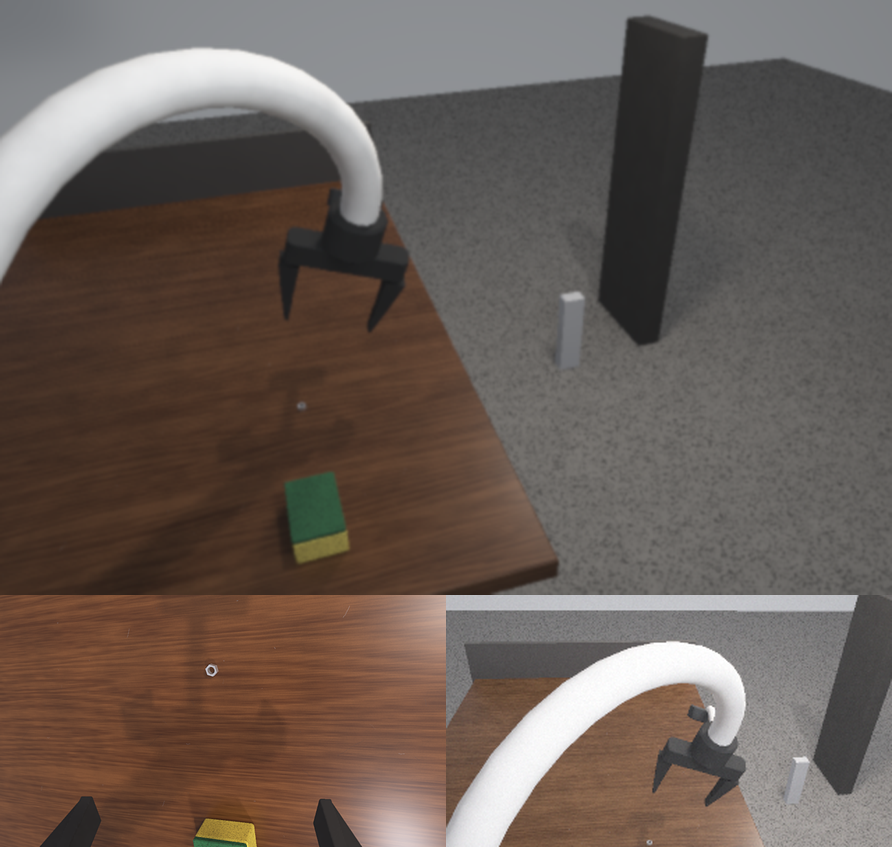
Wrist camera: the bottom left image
Prompt: How far off are the gripper fingertips from the nut?
Response: Measured from the fingertips, the nut is 6.5 in away.

